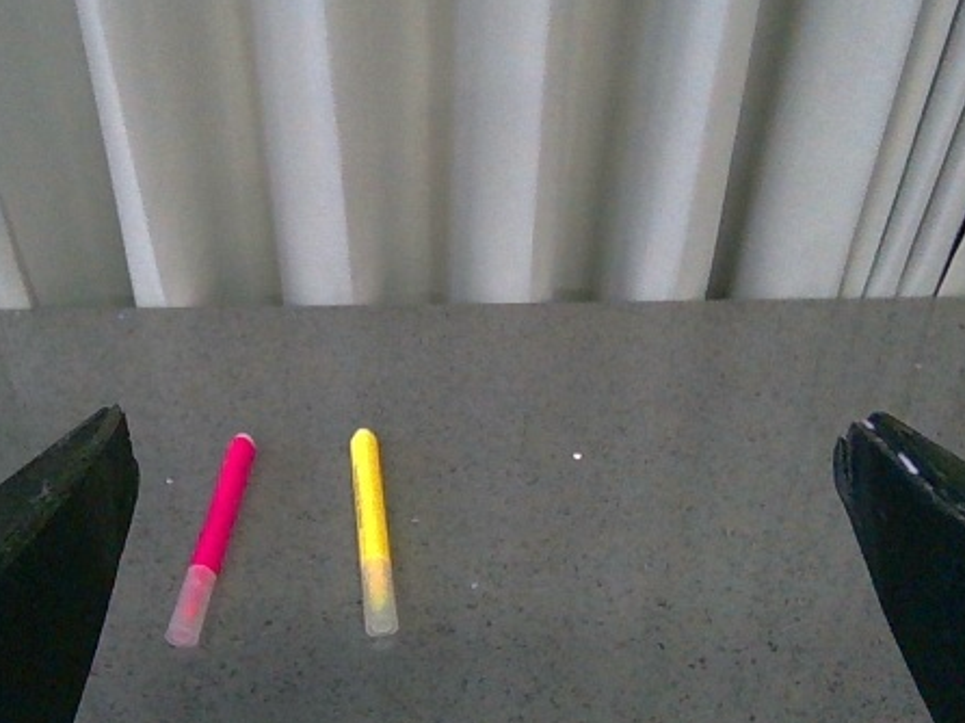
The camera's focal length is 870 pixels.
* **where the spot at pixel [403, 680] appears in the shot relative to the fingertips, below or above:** Below.
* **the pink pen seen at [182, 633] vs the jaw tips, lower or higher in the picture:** Lower.
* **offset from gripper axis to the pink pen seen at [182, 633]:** Left: 0.113 metres / down: 0.292 metres.
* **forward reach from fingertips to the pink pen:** 0.183 metres.
